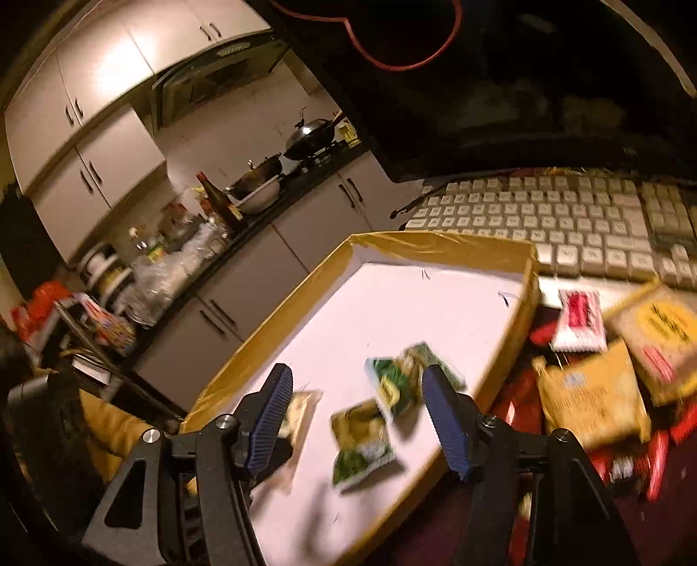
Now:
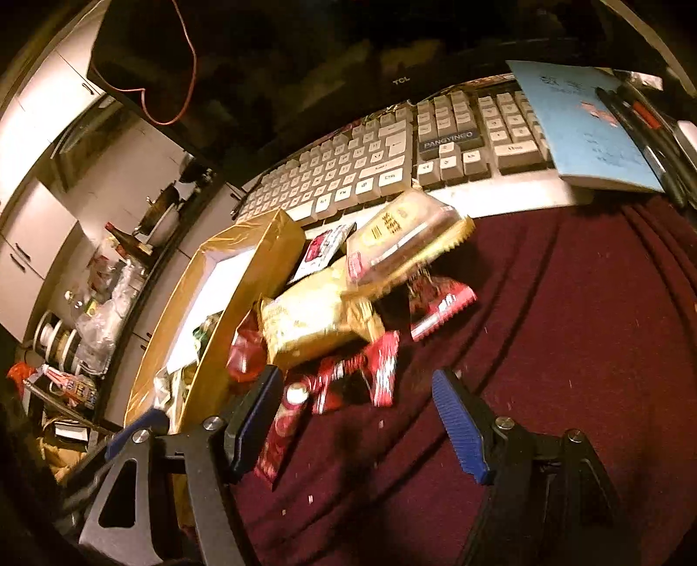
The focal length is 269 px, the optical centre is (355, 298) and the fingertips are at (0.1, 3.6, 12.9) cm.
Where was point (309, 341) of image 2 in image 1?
[611, 435]
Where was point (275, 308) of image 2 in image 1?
[577, 386]
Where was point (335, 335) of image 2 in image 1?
[629, 433]
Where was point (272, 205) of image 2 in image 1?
[477, 225]
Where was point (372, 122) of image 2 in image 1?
[601, 181]
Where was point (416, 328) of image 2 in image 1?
[676, 432]
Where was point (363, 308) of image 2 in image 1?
[641, 405]
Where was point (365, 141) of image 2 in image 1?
[600, 201]
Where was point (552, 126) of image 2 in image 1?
out of view
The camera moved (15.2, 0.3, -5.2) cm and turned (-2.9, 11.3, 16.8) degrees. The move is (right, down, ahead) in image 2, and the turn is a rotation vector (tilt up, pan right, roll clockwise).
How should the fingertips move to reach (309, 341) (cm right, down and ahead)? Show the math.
Same point in image 1: (611, 435)
Lens distortion: too large to triangulate
Depth ≈ 15.1 cm
Right of the camera = (x - centre x) × depth / focal length = (309 - 355) × 15.1 / 269 = -2.6 cm
Down from the camera = (y - centre y) × depth / focal length = (341 - 298) × 15.1 / 269 = 2.4 cm
From the fingertips = (right, down, depth) - fingertips = (-2.6, 2.4, 15.1) - (0.1, 3.6, 12.9) = (-2.7, -1.2, 2.2) cm
Would the fingertips close on that exact spot? no
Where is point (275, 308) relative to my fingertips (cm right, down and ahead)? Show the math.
Same point in image 1: (577, 386)
Lens distortion: too large to triangulate
Depth ≈ 16.9 cm
Right of the camera ≈ -5.2 cm
Down from the camera ≈ 0.7 cm
From the fingertips = (right, down, depth) - fingertips = (-5.2, 0.7, 16.9) - (0.1, 3.6, 12.9) = (-5.3, -2.9, 4.0) cm
Would the fingertips close on that exact spot? no
